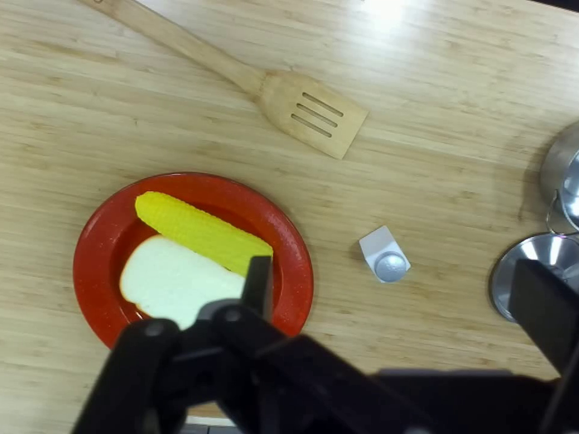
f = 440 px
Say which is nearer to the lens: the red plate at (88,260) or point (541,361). The red plate at (88,260).
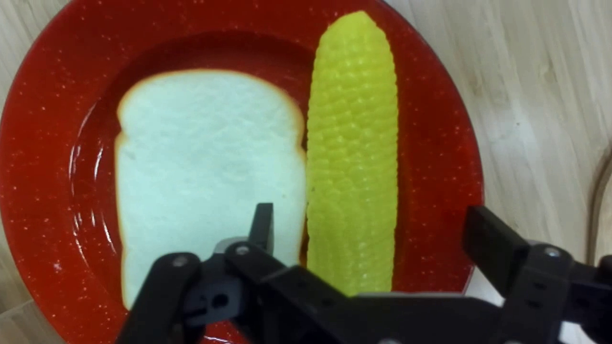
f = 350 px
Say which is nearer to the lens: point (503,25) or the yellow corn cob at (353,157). The yellow corn cob at (353,157).
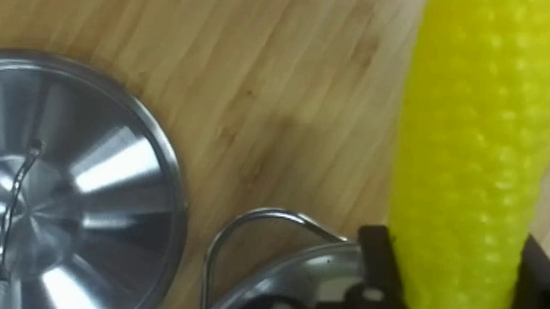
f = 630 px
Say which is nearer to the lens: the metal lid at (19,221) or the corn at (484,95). The corn.
